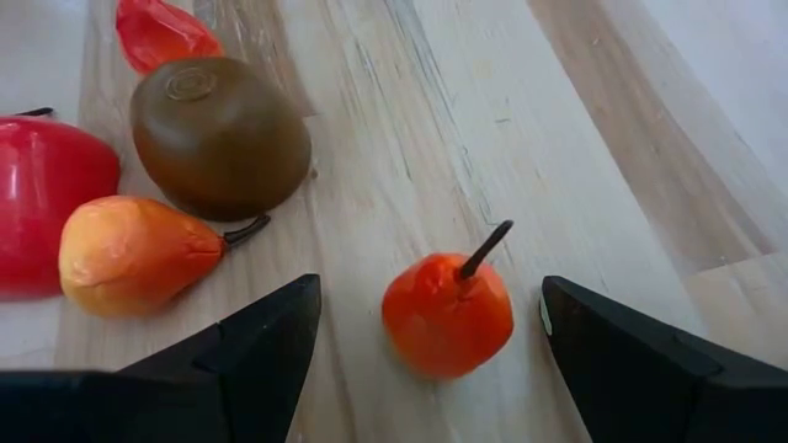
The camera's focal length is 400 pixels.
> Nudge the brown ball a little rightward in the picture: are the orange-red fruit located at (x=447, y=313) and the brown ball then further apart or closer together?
closer together
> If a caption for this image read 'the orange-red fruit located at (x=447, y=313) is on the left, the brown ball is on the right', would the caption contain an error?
yes
